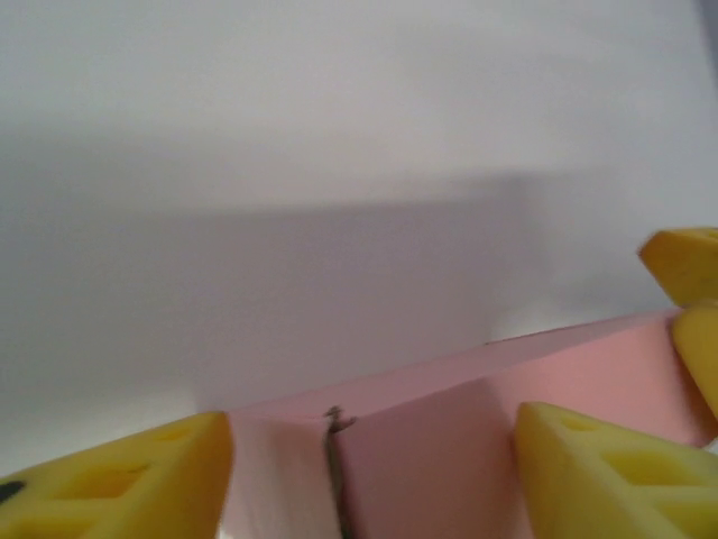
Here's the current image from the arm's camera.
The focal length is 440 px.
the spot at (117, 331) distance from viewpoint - 5.6 inches.
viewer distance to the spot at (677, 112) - 16.4 inches.
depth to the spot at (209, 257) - 6.3 inches.
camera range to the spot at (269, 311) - 6.7 inches.
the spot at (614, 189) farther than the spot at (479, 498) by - 9.6 inches.
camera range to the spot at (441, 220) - 8.9 inches.
